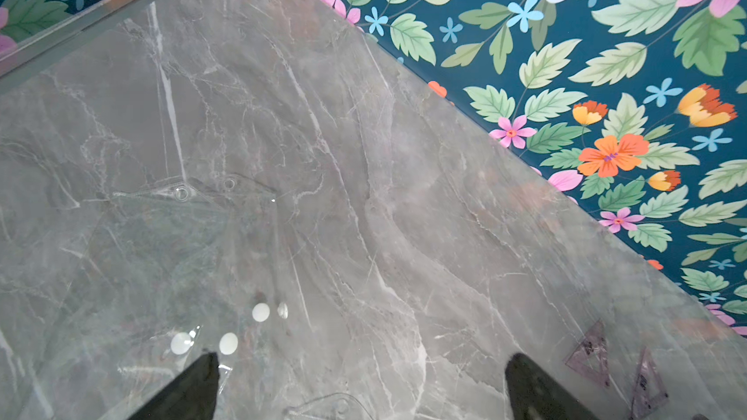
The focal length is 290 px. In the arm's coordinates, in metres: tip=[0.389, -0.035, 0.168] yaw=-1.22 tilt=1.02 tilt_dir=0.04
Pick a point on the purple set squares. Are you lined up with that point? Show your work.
Purple set squares: at (592, 355)
Where the gripper would land if it went straight down: (276, 367)
Offset right in the image ≈ 0.382 m
Offset up in the image ≈ 0.009 m
Image right, in the arm's axes = (cos(yaw), sin(yaw)) = (cos(-1.22), sin(-1.22)) = (0.344, -0.939)
Image up, in the arm's axes = (-sin(yaw), cos(yaw)) = (0.939, 0.344)
Move = offset right × image right + offset up × image up = 0.382 × (0.344, -0.939) + 0.009 × (0.939, 0.344) = (0.140, -0.356) m
New position = tip + move = (0.389, -0.035) + (0.140, -0.356) = (0.529, -0.391) m
Length of the move = √(0.140² + (-0.356)²) = 0.383 m
Lined up (within 0.02 m)? 0.383 ≥ 0.02, so no
